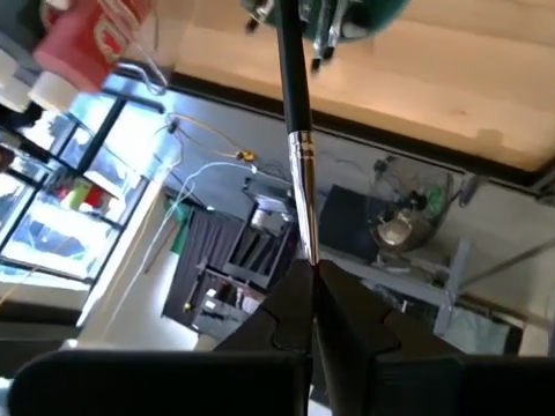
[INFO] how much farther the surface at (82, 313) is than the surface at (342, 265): 1.9 metres
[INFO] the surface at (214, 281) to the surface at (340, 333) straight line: 3.4 metres
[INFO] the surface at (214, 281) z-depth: 3.4 metres
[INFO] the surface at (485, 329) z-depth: 3.5 metres
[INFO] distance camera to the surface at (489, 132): 0.4 metres
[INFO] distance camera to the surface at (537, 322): 3.4 metres
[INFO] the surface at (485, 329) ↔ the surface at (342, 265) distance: 1.7 metres
